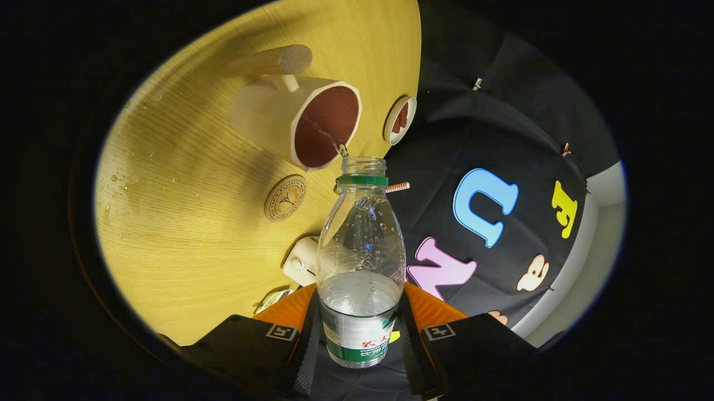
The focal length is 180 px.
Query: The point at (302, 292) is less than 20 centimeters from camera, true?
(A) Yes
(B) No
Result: (A) Yes
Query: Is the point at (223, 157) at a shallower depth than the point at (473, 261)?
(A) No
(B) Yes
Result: (B) Yes
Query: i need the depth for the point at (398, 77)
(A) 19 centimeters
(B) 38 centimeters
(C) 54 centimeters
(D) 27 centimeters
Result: (B) 38 centimeters
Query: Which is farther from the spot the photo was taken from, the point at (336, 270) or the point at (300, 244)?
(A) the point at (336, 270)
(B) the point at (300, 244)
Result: (B) the point at (300, 244)
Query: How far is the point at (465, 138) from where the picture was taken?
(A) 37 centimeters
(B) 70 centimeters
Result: (B) 70 centimeters
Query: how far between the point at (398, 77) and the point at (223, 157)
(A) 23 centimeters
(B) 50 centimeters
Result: (B) 50 centimeters
